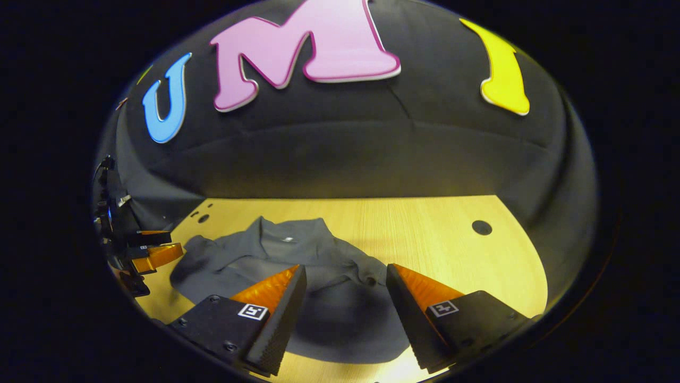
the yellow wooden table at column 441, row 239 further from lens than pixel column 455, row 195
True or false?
false
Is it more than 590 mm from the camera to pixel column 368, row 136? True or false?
false
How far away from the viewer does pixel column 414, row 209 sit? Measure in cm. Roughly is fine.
approximately 38 cm
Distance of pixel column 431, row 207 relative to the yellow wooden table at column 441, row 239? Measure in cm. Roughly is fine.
approximately 11 cm
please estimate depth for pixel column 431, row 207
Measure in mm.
approximately 371 mm
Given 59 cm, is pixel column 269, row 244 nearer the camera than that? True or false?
true
